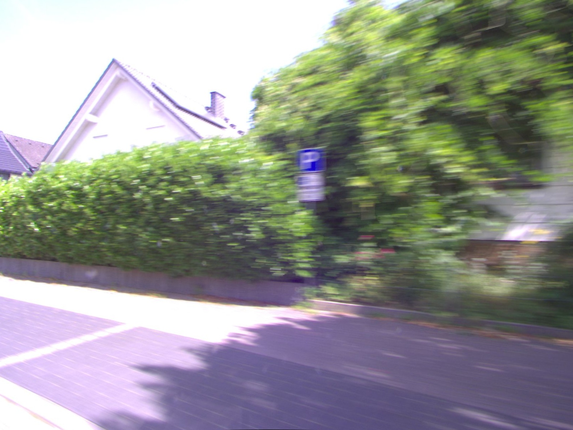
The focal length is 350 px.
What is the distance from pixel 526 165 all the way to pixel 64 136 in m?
18.2

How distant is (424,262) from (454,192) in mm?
2070

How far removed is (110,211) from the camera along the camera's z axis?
25.4ft

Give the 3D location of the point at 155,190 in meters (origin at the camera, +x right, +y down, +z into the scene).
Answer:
(-2.63, -0.48, 6.94)

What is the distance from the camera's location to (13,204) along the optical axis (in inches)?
368

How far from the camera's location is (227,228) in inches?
253

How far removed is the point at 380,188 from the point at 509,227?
310 cm

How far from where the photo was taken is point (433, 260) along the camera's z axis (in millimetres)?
5743

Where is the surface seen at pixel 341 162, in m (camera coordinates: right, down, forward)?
(1.01, -0.92, 6.55)

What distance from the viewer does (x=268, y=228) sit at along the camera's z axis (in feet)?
20.4

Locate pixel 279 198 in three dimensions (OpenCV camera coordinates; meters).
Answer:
(-0.13, -0.28, 6.22)

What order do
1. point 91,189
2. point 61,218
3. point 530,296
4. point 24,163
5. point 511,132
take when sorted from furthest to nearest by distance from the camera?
point 24,163 > point 61,218 > point 91,189 > point 511,132 > point 530,296

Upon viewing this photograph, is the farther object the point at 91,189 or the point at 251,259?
the point at 91,189

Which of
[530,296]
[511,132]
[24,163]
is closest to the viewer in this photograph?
[530,296]

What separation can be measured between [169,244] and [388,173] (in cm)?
436

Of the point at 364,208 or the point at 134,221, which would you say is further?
the point at 134,221

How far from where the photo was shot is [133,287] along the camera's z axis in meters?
8.24

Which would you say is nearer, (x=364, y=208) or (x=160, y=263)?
(x=364, y=208)

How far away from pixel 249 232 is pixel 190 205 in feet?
4.54

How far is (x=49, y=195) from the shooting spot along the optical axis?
8427 mm

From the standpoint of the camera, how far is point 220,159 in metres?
6.47

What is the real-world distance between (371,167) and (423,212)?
1213 millimetres

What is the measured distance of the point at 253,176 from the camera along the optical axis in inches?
254
